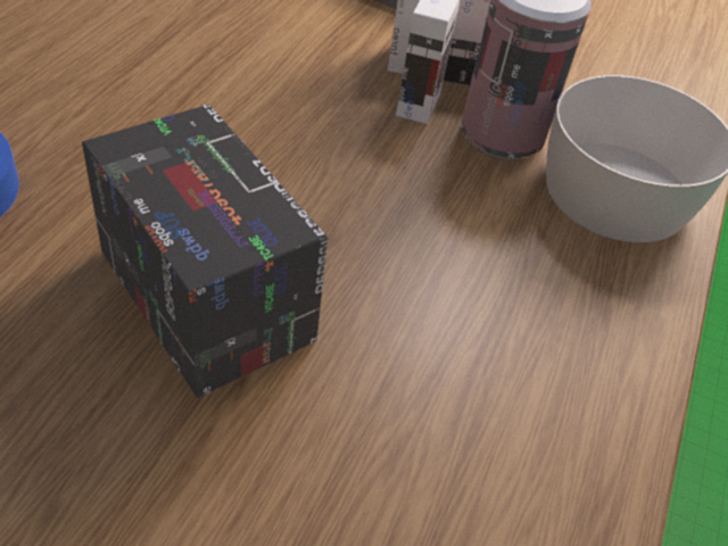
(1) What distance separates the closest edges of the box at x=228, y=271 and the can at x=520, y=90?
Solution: 202 mm.
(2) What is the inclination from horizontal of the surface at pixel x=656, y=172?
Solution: 0 degrees.
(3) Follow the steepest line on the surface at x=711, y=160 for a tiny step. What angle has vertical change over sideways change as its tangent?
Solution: 83 degrees.
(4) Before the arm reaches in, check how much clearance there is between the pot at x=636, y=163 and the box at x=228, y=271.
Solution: 206 mm.
